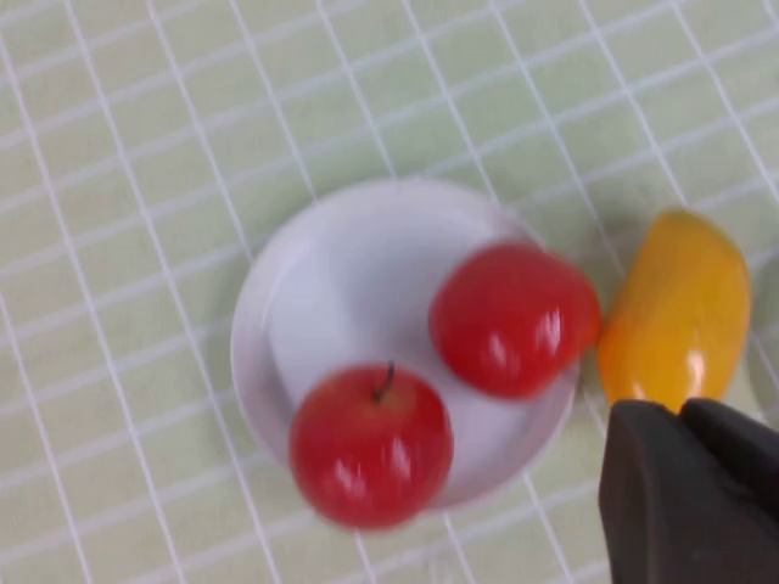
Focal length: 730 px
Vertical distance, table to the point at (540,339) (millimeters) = 75
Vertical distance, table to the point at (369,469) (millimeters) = 75
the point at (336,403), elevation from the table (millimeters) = 74
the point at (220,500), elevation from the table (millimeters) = 0
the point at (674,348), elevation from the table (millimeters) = 54
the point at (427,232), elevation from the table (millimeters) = 0
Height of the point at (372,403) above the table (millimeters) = 75
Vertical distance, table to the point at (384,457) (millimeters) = 77
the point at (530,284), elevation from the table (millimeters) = 79
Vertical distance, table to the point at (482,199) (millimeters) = 16
